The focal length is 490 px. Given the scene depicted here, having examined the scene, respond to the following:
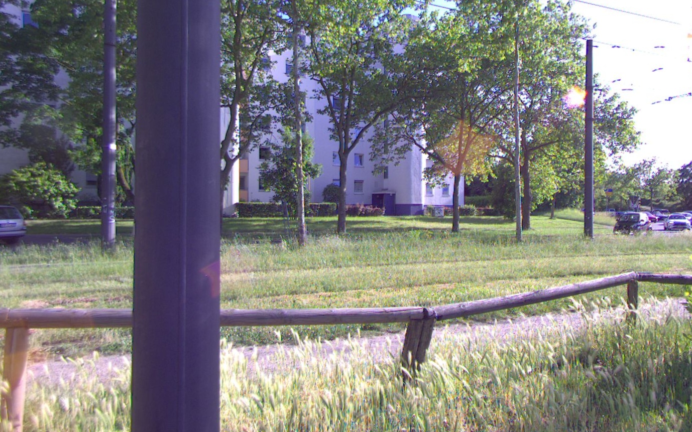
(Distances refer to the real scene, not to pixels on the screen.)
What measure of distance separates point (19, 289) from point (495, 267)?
837cm

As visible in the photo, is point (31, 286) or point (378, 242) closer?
point (31, 286)

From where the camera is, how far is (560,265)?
1072 cm

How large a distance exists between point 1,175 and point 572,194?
6406cm

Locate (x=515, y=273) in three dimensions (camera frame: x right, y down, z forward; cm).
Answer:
(342, 111, 982)

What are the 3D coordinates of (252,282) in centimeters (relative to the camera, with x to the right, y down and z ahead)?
(-151, 104, 821)

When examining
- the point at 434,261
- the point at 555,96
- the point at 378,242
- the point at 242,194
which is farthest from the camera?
the point at 242,194

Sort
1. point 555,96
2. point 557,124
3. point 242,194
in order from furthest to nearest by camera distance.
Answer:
1. point 242,194
2. point 557,124
3. point 555,96

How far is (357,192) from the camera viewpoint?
5302 cm

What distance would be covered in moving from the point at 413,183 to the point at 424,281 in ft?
142

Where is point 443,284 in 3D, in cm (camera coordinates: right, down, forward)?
(166, 112, 834)

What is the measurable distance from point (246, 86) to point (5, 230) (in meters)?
10.8

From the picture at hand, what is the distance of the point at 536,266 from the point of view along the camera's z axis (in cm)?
1081

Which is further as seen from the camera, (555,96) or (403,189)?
(403,189)

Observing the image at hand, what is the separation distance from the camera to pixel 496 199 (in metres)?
47.5

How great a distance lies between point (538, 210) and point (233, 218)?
37.6m

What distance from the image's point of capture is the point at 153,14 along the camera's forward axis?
5.93 ft

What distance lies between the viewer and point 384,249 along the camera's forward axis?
13.2 m

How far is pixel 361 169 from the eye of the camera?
53.1 metres

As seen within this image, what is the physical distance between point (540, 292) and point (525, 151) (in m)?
29.9

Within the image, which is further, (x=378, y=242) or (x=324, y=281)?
(x=378, y=242)

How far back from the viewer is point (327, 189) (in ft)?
158

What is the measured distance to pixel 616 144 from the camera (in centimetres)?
3351
